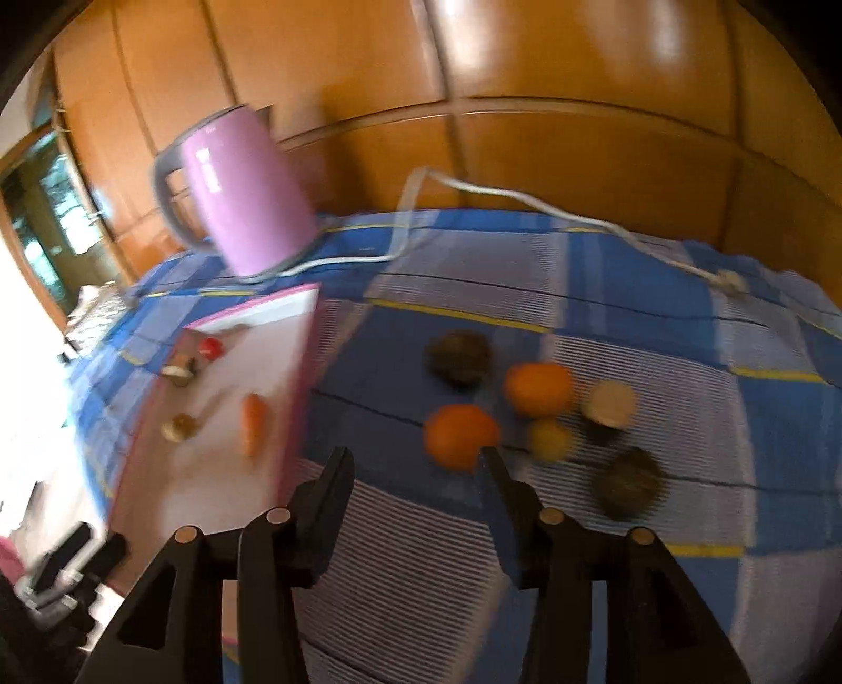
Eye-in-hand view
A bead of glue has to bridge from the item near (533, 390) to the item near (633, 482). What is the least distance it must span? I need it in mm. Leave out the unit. 41
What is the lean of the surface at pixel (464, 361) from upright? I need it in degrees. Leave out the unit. 64
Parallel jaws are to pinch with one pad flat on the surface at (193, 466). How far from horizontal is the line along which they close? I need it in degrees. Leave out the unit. 88
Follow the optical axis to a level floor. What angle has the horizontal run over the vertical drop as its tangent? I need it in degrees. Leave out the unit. 45
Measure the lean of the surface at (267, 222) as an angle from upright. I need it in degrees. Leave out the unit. 7
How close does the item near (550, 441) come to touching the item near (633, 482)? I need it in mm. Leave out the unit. 22
